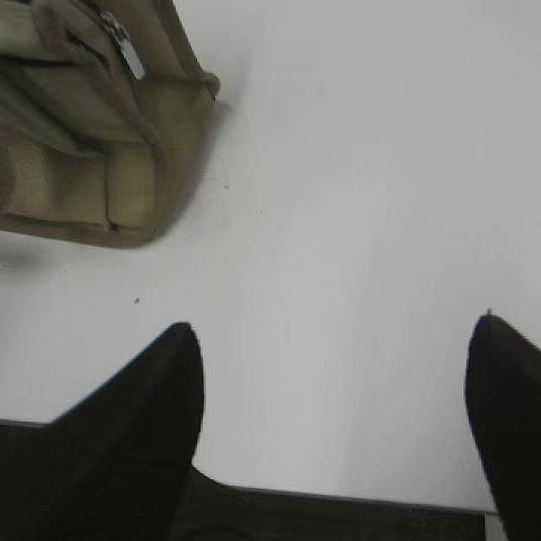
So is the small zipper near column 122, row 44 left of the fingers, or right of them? left
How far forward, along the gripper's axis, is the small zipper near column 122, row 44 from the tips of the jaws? approx. 23.1 cm
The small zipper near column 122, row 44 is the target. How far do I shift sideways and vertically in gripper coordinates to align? 11.3 cm left and 4.9 cm up
